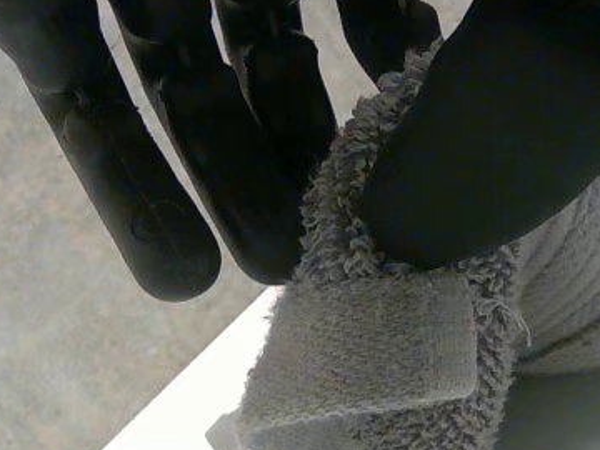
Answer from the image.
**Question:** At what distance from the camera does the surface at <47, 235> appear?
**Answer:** 61.8 centimetres

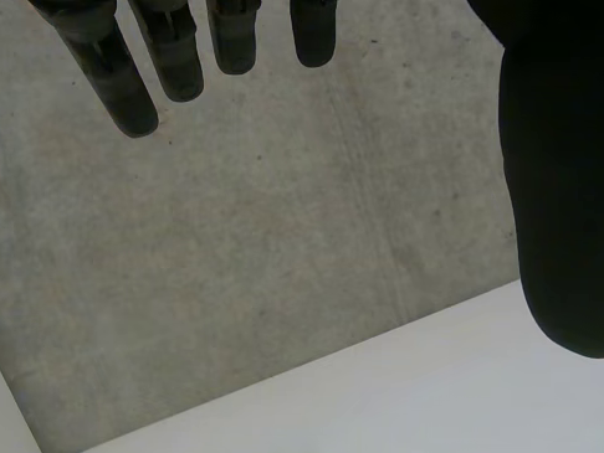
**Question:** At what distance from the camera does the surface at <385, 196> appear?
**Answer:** 74.2 centimetres

